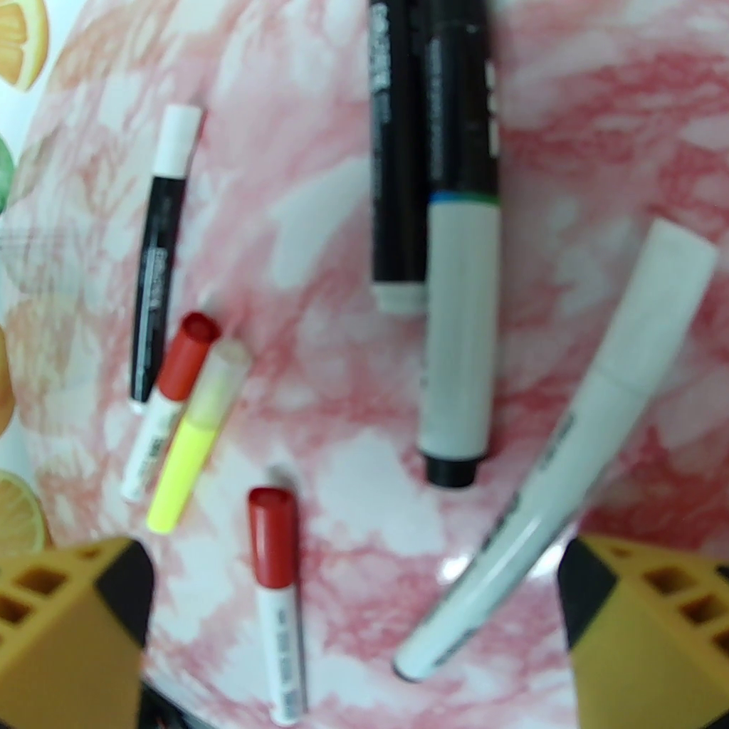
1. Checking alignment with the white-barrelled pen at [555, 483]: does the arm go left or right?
Right.
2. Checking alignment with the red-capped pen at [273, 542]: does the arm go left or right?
Left.
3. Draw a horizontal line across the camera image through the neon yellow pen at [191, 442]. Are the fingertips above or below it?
Below.
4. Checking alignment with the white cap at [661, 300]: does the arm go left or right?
Right.
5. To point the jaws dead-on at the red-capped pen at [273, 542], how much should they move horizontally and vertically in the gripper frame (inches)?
Left by 1.2 inches, down by 1.8 inches.
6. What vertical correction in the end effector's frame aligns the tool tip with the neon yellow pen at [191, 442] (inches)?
Down by 1.3 inches.
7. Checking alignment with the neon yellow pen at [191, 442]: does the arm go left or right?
Left.
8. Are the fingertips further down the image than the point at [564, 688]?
No.
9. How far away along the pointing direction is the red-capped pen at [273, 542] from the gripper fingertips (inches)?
About 1.9 inches.
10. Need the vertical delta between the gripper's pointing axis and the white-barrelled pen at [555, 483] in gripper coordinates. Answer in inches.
Up by 0.8 inches.
